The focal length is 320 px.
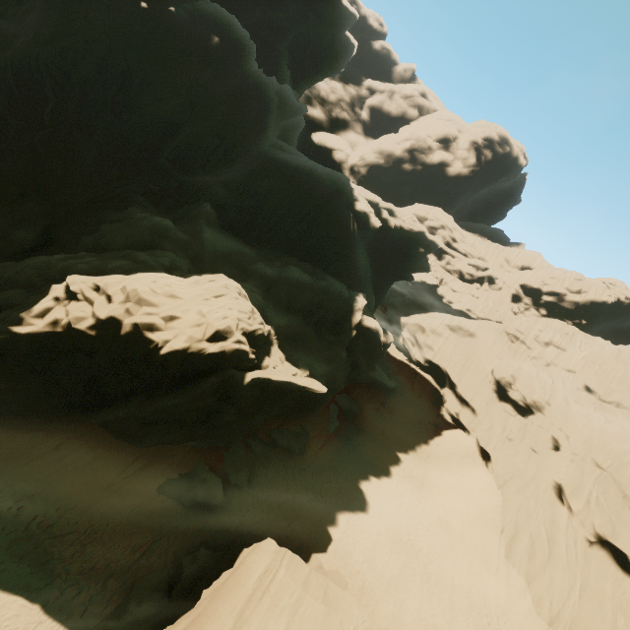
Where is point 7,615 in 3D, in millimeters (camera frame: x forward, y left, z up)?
(11250, 10986, -10740)

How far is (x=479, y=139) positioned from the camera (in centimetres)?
7888

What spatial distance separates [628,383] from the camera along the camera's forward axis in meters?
34.7

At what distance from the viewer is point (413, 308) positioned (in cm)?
6425

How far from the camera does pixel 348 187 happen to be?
3388 cm

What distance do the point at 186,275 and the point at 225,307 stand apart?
3.44 m

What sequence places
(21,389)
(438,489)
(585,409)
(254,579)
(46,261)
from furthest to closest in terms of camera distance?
(585,409) > (438,489) > (46,261) > (21,389) > (254,579)

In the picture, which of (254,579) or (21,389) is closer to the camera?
(254,579)

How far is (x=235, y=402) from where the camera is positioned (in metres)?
16.2

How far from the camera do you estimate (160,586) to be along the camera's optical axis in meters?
14.3

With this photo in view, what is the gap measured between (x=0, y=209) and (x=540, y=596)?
43662mm

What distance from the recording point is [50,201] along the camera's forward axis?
875 inches

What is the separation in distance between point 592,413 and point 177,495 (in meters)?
38.5

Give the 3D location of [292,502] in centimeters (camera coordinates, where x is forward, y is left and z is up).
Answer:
(2181, 153, -1299)

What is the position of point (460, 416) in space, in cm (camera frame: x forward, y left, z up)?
(3972, -1831, -1285)

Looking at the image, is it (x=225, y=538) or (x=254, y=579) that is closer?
(x=254, y=579)

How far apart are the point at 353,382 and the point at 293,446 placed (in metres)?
13.0

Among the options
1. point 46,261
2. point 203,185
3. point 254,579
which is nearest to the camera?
point 254,579

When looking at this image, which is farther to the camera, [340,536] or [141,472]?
[340,536]

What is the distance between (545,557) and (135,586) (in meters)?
26.9

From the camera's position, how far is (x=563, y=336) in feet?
150

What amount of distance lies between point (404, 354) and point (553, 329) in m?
21.5

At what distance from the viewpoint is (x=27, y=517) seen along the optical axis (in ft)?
46.3
